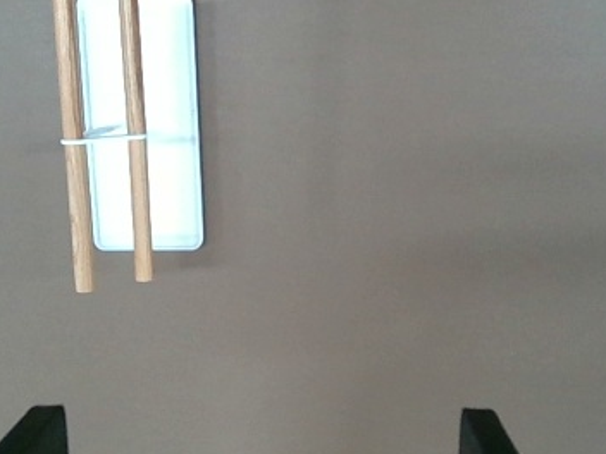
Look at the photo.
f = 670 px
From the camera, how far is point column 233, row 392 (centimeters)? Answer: 68.2 cm
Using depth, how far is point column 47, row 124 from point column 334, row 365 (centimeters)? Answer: 36.5 cm
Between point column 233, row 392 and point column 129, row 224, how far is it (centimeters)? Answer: 19.9 cm
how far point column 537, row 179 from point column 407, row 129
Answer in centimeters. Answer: 13.2 cm
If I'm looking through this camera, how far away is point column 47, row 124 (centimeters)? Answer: 63.3 cm
